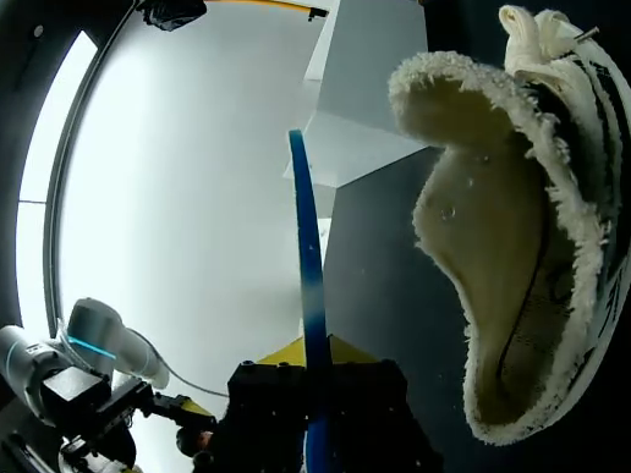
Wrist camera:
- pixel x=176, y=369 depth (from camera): 54.3 inches.
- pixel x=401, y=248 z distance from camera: 12.1 inches.
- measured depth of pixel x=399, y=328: 11.0 inches.
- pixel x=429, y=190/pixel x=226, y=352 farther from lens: Pixel x=226, y=352.
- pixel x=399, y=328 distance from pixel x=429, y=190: 8.6 inches.
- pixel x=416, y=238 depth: 11.0 inches.
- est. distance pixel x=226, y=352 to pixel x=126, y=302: 29.6 inches.
